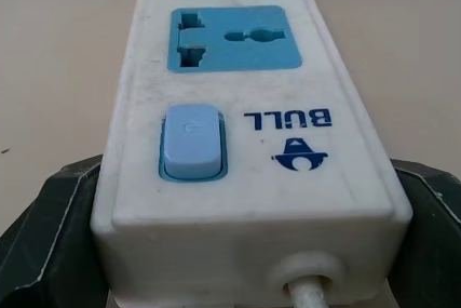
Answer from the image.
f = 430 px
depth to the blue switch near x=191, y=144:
8cm
